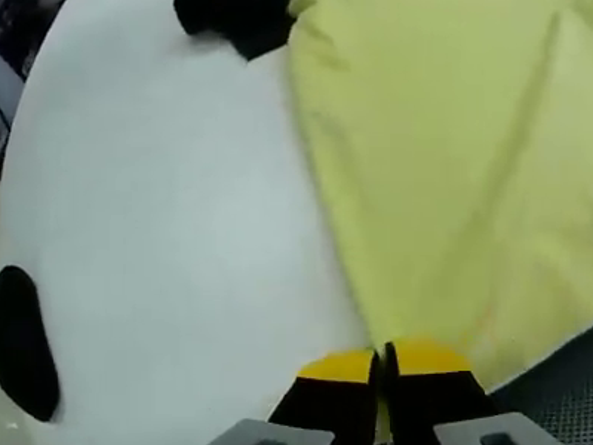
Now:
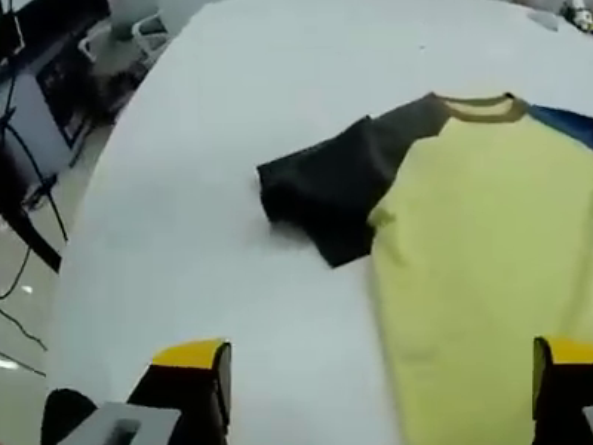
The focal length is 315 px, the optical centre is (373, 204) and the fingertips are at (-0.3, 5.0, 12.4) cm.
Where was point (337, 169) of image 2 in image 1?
out of view
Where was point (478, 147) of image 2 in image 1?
out of view
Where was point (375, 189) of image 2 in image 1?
out of view
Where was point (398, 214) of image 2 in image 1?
out of view
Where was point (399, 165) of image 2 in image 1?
out of view
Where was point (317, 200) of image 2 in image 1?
out of view
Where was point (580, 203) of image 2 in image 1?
[538, 21]
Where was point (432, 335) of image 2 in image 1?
[355, 110]
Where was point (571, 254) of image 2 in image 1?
[525, 64]
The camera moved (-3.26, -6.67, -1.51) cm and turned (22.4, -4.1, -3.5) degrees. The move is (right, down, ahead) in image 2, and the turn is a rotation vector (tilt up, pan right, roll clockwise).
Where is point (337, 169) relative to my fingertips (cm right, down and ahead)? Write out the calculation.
Match in image 1: out of view, so can't triangulate
Depth ≈ 21.6 cm
Right of the camera = (x - centre x) · depth / focal length = (337 - 373) · 21.6 / 315 = -2.5 cm
Down from the camera = (y - centre y) · depth / focal length = (169 - 204) · 21.6 / 315 = -2.4 cm
From the fingertips = (right, down, depth) - fingertips = (-2.5, -2.4, 21.6) - (-0.3, 5.0, 12.4) = (-2.2, -7.4, 9.2) cm
Between the fingers? no
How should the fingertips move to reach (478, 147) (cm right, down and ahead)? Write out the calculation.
Match in image 1: out of view, so can't triangulate
Depth ≈ 30.7 cm
Right of the camera ≈ 10.7 cm
Down from the camera ≈ -5.8 cm
From the fingertips = (right, down, depth) - fingertips = (10.7, -5.8, 30.7) - (-0.3, 5.0, 12.4) = (11.0, -10.8, 18.3) cm
Between the fingers? no
